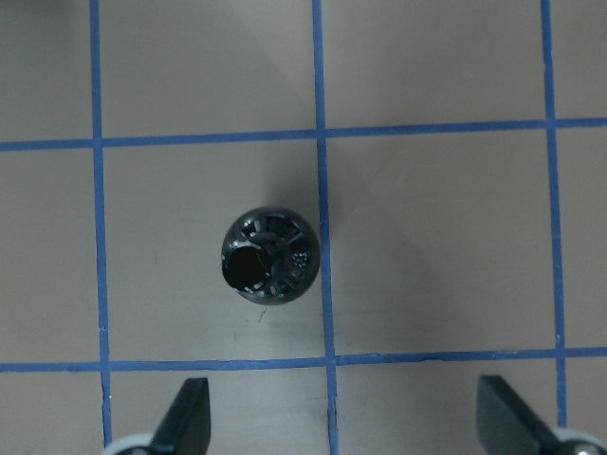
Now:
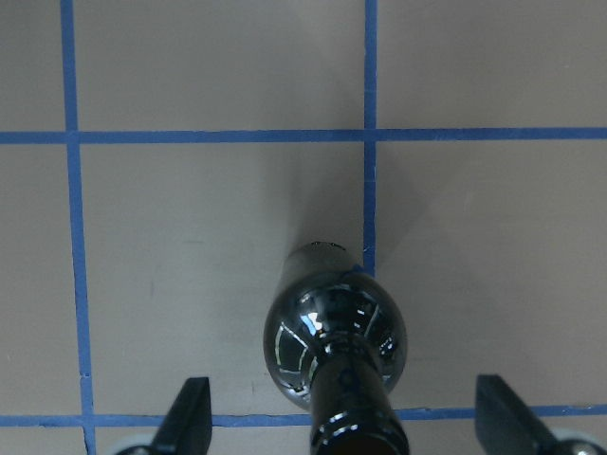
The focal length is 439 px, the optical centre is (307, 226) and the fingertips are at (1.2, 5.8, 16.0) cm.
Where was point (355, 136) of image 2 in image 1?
[309, 134]
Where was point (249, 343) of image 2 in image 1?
[231, 300]
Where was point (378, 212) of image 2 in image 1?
[330, 193]
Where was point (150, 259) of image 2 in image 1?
[154, 234]
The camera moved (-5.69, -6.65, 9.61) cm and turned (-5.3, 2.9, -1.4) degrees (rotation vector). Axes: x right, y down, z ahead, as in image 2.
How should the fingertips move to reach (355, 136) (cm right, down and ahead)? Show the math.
Match in image 1: (309, 134)
Lens distortion: small
With the camera's turn undone = (309, 134) rotated by (5.3, -2.9, 1.4) degrees = (289, 90)
Parallax in x = 289 - 355 = -66 px
Pixels from centre = 289 - 307 = -18 px
Depth = (focal length × move right - pixels from centre × move ahead) / parallax = (439 × (-5.69) - (-18) × 9.61) / (-66) = (-2497.91 - (-172.98)) / (-66) = -2324.93 / (-66) = 35.2 cm
Right of the camera = (x - centre x) × depth / focal length = (355 - 307) × 35.2 / 439 = 3.8 cm
Down from the camera = (y - centre y) × depth / focal length = (136 - 226) × 35.2 / 439 = -7.2 cm
From the fingertips = (right, down, depth) - fingertips = (3.8, -7.2, 35.2) - (1.2, 5.8, 16.0) = (2.6, -13.0, 19.2) cm
Would the fingertips close on that exact spot? no
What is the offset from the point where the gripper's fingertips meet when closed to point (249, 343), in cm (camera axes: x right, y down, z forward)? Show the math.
Match in image 1: (231, 300)
Lens distortion: small
With the camera's turn undone = (231, 300) rotated by (5.3, -2.9, 1.4) degrees = (208, 257)
Parallax in y = 257 - 343 = -86 px
Pixels from centre = 257 - 226 = 31 px
Depth = (focal length × move down - pixels from centre × move ahead) / parallax = (439 × (-6.65) - 31 × 9.61) / (-86) = (-2919.35 - 297.91) / (-86) = -3217.26 / (-86) = 37.4 cm
Right of the camera = (x - centre x) × depth / focal length = (249 - 307) × 37.4 / 439 = -4.9 cm
Down from the camera = (y - centre y) × depth / focal length = (343 - 226) × 37.4 / 439 = 10.0 cm
From the fingertips = (right, down, depth) - fingertips = (-4.9, 10.0, 37.4) - (1.2, 5.8, 16.0) = (-6.1, 4.2, 21.4) cm
Would the fingertips close on that exact spot? no
